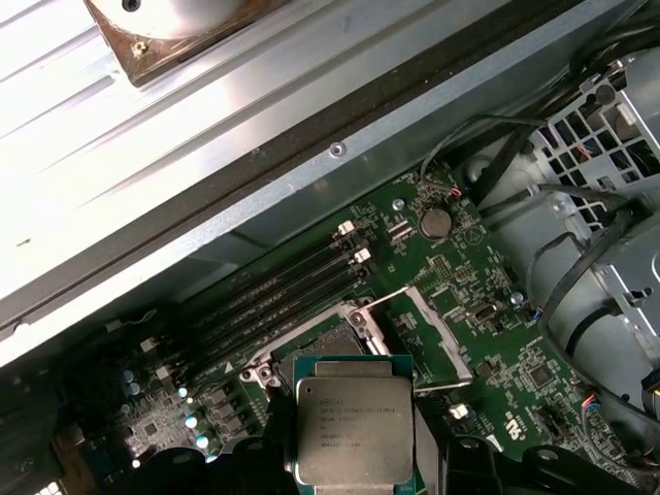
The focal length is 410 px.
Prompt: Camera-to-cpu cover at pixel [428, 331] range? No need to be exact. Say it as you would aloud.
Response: two hundred seventy-two millimetres

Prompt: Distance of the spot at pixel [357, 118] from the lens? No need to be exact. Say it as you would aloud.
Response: one hundred thirty millimetres

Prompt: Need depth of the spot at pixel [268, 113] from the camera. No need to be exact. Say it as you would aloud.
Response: three hundred three millimetres

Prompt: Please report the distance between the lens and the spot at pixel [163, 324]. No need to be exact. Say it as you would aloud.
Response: two hundred seventy-four millimetres

